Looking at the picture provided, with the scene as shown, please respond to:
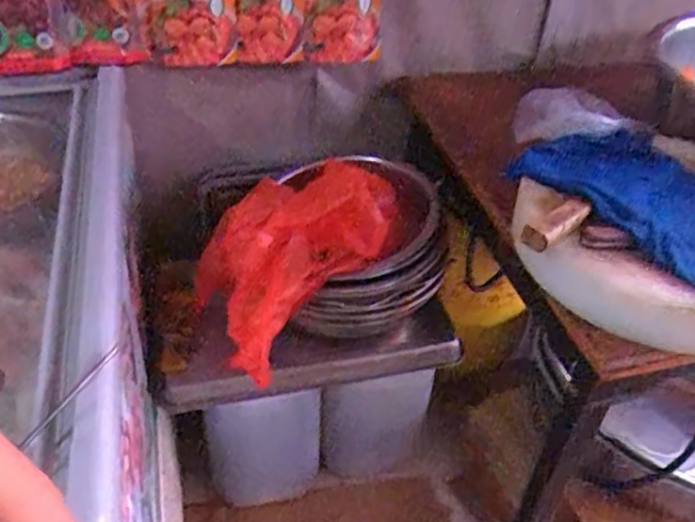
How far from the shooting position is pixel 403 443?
1359 mm

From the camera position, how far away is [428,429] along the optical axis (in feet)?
4.676

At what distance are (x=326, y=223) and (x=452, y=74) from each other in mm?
478

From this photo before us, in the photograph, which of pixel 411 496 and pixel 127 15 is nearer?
pixel 127 15

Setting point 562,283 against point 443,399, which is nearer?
point 562,283

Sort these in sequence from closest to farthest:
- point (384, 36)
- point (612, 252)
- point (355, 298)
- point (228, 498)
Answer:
point (612, 252) < point (355, 298) < point (228, 498) < point (384, 36)

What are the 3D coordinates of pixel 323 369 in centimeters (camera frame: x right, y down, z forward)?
(-4.4, 19.9, 121.7)

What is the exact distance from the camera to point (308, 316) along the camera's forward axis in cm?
117.2

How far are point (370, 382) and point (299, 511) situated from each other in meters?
0.369

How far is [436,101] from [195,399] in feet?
2.793

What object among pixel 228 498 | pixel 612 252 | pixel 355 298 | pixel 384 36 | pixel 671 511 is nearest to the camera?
pixel 612 252

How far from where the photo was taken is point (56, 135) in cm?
122.3

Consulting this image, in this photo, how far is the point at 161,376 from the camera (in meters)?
1.231

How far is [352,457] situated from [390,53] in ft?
3.316

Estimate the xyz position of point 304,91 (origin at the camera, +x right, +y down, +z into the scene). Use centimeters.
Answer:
(-8.8, -34.7, 136.5)

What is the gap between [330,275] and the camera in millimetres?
1119

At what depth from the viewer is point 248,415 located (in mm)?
1436

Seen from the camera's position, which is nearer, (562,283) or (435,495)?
(562,283)

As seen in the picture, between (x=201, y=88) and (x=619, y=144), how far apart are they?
2.860ft

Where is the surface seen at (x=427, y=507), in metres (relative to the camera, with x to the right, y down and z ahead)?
(0.165, 0.511, 1.383)

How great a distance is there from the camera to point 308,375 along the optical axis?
1.228 m

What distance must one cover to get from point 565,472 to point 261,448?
62.4cm

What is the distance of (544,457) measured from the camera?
1277 millimetres
